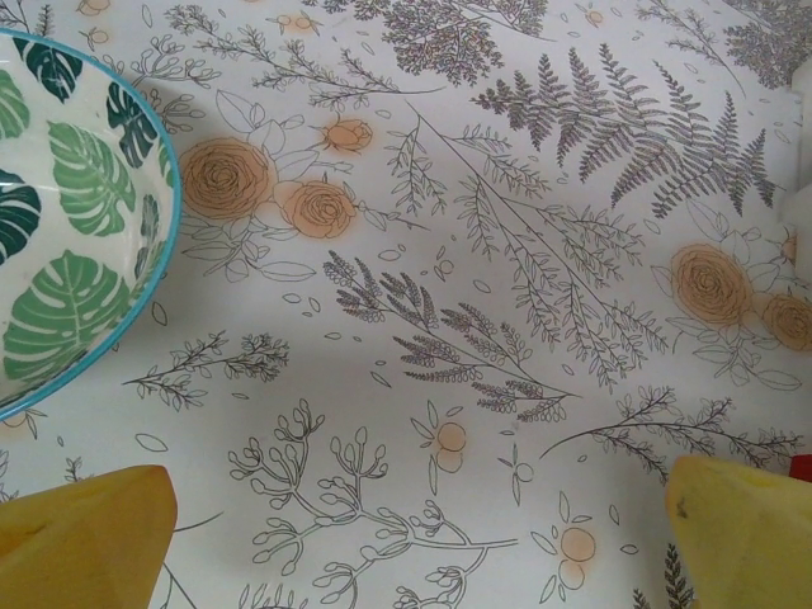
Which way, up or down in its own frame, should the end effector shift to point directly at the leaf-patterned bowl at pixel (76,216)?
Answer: up
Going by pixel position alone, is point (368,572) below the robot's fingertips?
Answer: yes
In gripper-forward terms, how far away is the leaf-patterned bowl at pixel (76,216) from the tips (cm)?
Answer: 10.1
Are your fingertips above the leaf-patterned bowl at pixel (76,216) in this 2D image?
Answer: no
